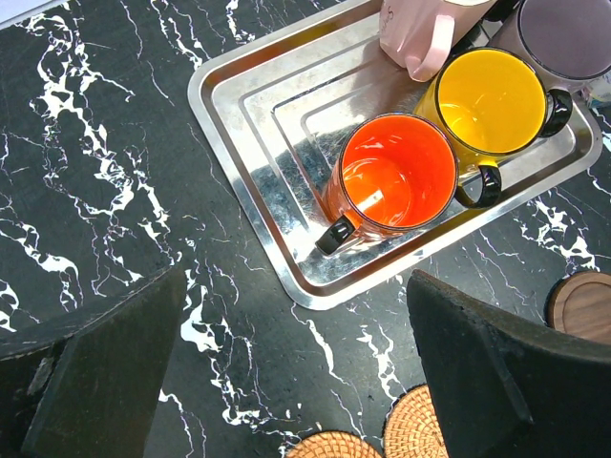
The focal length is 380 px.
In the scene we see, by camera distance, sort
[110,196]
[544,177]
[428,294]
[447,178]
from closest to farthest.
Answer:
[428,294] < [447,178] < [110,196] < [544,177]

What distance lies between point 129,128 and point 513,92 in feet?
1.110

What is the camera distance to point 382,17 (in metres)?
0.340

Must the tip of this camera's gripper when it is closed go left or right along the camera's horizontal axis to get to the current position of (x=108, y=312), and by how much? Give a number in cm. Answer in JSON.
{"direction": "left", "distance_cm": 4.7}

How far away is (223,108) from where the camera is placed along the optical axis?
0.358 m

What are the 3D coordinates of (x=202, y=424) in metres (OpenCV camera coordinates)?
(-0.082, 0.164, 0.317)

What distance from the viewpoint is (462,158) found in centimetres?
29.3

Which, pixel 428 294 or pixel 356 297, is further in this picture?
pixel 356 297

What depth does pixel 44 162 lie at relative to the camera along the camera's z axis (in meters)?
0.342

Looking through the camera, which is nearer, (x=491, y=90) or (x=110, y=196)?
(x=491, y=90)

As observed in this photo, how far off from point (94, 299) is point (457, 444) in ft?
1.038

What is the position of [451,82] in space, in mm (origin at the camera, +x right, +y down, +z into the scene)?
(129, -126, 315)

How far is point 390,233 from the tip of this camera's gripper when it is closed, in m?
0.142

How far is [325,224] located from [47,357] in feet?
0.946

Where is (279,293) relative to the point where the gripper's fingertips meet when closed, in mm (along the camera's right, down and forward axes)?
(-16, 36, 187)

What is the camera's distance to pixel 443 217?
354mm

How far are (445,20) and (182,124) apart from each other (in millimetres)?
239

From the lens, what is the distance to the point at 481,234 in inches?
14.00

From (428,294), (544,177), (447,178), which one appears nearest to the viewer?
(428,294)

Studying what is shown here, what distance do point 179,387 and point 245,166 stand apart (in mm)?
205

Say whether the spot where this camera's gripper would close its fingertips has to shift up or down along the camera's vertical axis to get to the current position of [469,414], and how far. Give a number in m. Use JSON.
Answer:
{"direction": "down", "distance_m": 0.028}

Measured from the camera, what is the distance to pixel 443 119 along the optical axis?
27.5cm

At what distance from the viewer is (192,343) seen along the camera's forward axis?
326 mm

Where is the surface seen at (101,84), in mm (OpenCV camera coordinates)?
(-189, -141, 356)

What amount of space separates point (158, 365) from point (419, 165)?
0.860 ft

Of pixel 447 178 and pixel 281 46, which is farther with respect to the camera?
pixel 281 46

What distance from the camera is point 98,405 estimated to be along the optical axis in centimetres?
8.8
